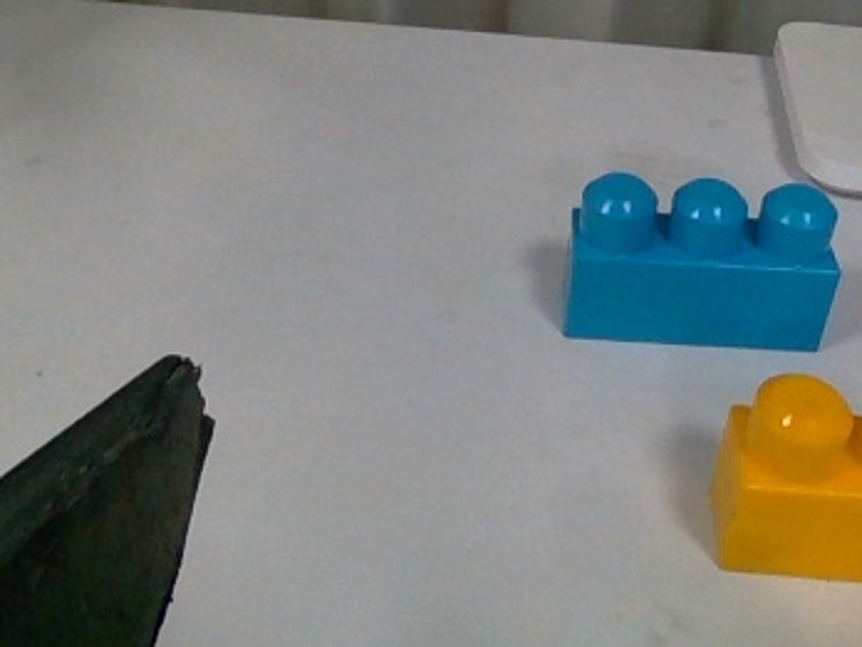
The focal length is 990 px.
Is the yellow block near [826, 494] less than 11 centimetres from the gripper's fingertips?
no
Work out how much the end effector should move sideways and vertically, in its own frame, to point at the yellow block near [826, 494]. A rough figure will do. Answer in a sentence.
The sideways and vertical offset from the gripper's axis to the yellow block near [826, 494] is 8 centimetres to the right and 13 centimetres down.
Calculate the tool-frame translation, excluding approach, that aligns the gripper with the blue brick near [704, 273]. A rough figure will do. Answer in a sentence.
The sideways and vertical offset from the gripper's axis to the blue brick near [704, 273] is 6 centimetres to the right and 13 centimetres down.
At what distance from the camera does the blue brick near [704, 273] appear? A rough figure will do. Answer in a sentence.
Looking through the camera, the blue brick near [704, 273] is about 35 centimetres away.
